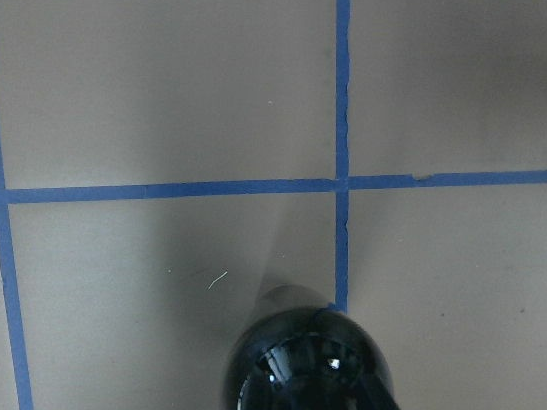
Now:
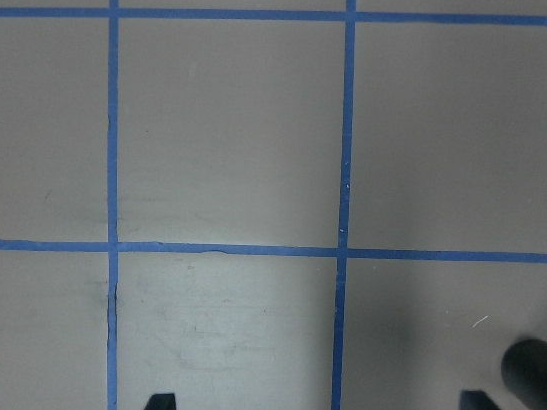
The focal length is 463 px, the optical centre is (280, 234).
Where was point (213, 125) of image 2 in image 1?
out of view
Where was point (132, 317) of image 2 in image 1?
out of view
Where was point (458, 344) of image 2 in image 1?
[191, 314]
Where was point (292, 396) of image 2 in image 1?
out of view
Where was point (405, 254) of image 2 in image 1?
[96, 192]
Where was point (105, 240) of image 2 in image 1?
out of view
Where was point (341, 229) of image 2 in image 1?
out of view
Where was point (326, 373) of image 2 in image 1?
[4, 372]
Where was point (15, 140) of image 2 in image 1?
out of view
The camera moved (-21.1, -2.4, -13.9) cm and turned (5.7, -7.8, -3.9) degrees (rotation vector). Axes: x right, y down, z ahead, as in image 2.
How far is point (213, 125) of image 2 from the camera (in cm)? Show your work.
In image 1: out of view, so can't triangulate
Depth ≈ 47.3 cm
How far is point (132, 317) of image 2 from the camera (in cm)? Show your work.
In image 1: out of view, so can't triangulate
Depth ≈ 49.1 cm
